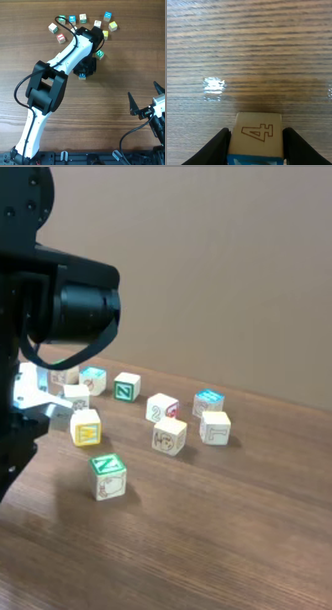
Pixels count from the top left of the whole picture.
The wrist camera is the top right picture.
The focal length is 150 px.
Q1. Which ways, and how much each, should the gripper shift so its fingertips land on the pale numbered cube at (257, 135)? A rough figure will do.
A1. 0 cm right, 1 cm up, 1 cm back.

